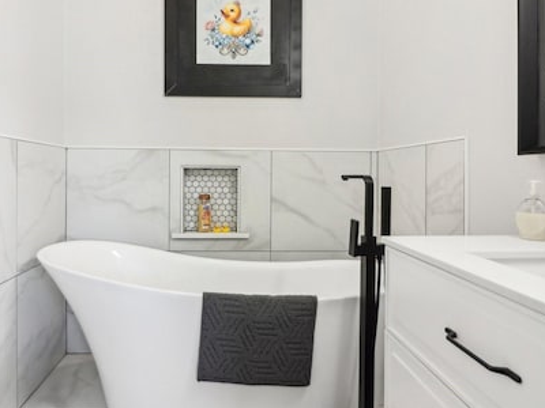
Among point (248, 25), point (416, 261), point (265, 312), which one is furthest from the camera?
point (248, 25)

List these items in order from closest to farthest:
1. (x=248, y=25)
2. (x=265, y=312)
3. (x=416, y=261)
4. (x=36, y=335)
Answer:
(x=416, y=261) → (x=265, y=312) → (x=36, y=335) → (x=248, y=25)

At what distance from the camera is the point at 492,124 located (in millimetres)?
1555

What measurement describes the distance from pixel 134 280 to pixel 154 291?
704 mm

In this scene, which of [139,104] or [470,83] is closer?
[470,83]

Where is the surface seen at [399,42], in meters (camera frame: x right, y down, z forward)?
(0.64, -0.82, 2.25)

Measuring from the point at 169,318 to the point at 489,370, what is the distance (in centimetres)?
110

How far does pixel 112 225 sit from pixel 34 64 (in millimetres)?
907

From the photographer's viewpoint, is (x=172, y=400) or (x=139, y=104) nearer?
(x=172, y=400)

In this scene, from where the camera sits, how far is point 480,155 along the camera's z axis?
5.32 ft

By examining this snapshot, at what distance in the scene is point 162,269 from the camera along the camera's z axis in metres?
2.24

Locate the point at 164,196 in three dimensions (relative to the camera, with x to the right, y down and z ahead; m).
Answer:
(-0.61, -0.04, 2.42)

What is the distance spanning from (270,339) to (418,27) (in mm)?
1544

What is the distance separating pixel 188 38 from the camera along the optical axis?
93.7 inches

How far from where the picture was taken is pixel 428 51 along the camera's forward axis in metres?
1.98

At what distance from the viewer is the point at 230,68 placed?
241 cm

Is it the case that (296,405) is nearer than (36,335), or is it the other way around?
(296,405)

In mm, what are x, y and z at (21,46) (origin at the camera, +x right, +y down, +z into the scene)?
(-1112, -695, 1855)

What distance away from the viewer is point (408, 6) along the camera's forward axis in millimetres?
2157

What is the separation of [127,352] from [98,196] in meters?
1.05

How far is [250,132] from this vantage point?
245 centimetres

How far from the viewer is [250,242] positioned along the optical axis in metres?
2.47

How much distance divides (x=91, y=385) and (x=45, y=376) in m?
0.28
